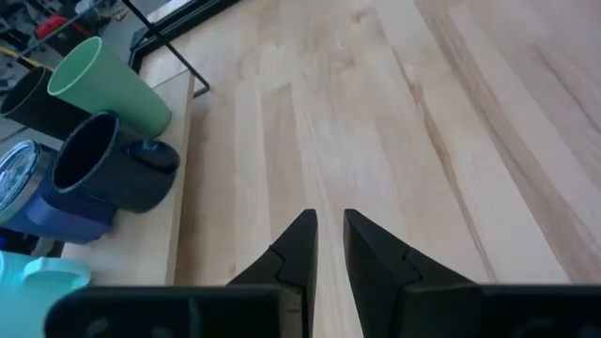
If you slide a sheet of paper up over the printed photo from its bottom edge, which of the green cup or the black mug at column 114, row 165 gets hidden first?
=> The black mug.
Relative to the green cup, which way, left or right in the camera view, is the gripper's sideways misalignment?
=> Right.
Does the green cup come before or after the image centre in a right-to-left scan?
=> After.
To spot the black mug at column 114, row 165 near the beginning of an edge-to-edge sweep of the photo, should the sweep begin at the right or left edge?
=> Left.
